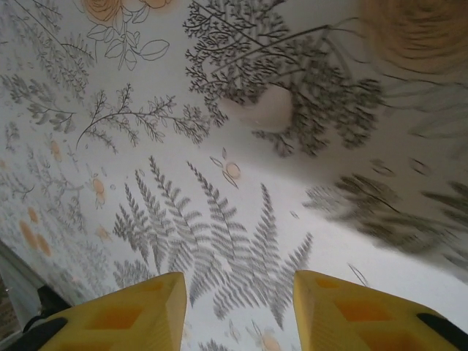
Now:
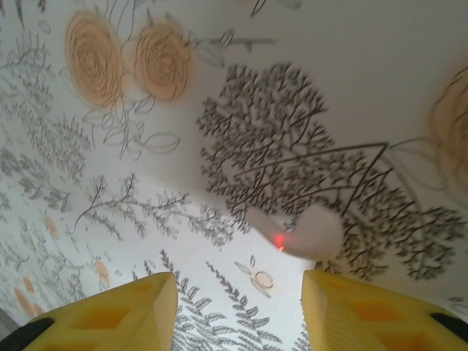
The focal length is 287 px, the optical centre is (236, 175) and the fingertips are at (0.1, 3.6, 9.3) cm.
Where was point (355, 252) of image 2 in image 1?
[304, 131]
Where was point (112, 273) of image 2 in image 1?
[107, 188]
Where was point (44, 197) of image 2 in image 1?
[50, 120]
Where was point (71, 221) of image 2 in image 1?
[73, 142]
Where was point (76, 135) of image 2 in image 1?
[81, 52]
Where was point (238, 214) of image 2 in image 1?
[214, 109]
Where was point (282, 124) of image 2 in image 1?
[250, 18]
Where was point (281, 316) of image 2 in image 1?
[246, 205]
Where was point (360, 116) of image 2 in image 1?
[308, 4]
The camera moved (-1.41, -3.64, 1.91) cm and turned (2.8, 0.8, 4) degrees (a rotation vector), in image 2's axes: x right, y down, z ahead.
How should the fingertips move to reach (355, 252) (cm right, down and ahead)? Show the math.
Match in image 1: (304, 131)
Lens distortion: small
Without the rotation = (304, 131) rotated by (-2.8, -0.8, -4) degrees = (297, 141)
Shift in y = 141 - 252 = -111 px
Pixels from centre = 141 - 175 = -34 px
Depth = (focal length * move down - pixels from centre * move ahead) / shift = (287 * (-3.64) - (-34) * 1.91) / (-111) = (-1044.68 - (-64.94)) / (-111) = -979.74 / (-111) = 8.8 cm
Right of the camera = (x - centre x) * depth / focal length = (355 - 236) * 8.8 / 287 = 3.6 cm
Down from the camera = (y - centre y) * depth / focal length = (252 - 175) * 8.8 / 287 = 2.4 cm
From the fingertips = (right, down, depth) - fingertips = (3.6, 2.4, 8.8) - (0.1, 3.6, 9.3) = (3.5, -1.2, -0.5) cm
Between the fingers? maybe
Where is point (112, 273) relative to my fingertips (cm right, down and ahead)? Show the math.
Match in image 1: (107, 188)
Lens distortion: small
Without the rotation = (107, 188) rotated by (-2.8, -0.8, -4) degrees = (103, 211)
Shift in y = 211 - 273 = -62 px
Pixels from centre = 211 - 175 = 36 px
Depth = (focal length * move down - pixels from centre * move ahead) / shift = (287 * (-3.64) - 36 * 1.91) / (-62) = (-1044.68 - 68.76) / (-62) = -1113.44 / (-62) = 18.0 cm
Right of the camera = (x - centre x) * depth / focal length = (112 - 236) * 18.0 / 287 = -7.8 cm
Down from the camera = (y - centre y) * depth / focal length = (273 - 175) * 18.0 / 287 = 6.1 cm
From the fingertips = (right, down, depth) - fingertips = (-7.8, 6.1, 18.0) - (0.1, 3.6, 9.3) = (-7.9, 2.5, 8.7) cm
Between the fingers? no
